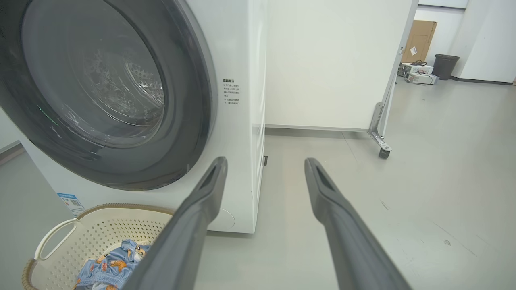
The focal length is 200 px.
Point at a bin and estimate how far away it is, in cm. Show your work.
Pixel: (445, 66)
Endpoints: (433, 65), (453, 68)
Apparent size = √((453 − 433)² + (68 − 65)²) = 20 px
True size ≈ 22.5 cm
Depth = focal length × true size / apparent size = 200 × 22.5 / 20 = 225.0 cm
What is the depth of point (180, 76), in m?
0.294
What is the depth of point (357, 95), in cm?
92.5
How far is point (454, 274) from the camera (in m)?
0.469
